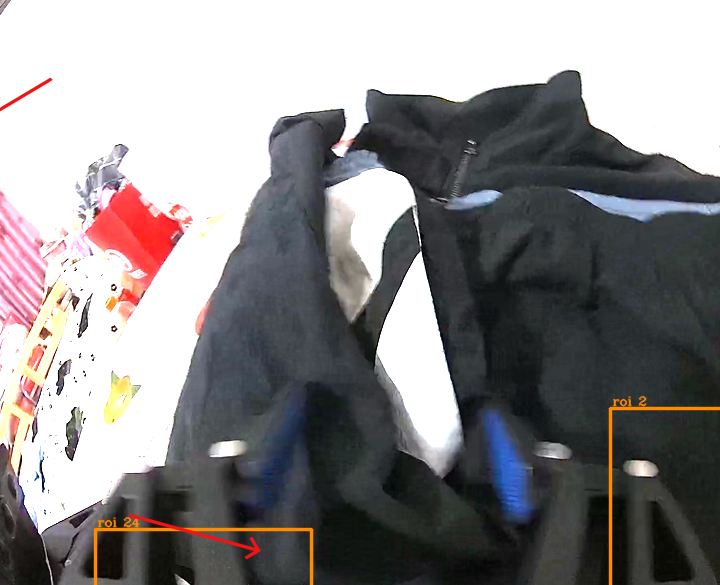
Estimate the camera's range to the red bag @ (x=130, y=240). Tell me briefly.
It's roughly 60.4 cm from the lens.
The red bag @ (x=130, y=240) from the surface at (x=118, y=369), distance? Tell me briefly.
About 41.3 cm apart.
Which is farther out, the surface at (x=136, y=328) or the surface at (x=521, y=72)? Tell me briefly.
The more distant is the surface at (x=136, y=328).
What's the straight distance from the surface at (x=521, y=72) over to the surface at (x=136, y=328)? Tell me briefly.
About 56.6 cm apart.
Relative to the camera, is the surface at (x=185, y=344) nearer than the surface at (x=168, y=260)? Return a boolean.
true
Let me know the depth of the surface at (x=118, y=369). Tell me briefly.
It's about 32.4 cm away.
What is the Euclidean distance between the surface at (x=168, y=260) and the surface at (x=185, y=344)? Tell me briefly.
Roughly 19.7 cm.
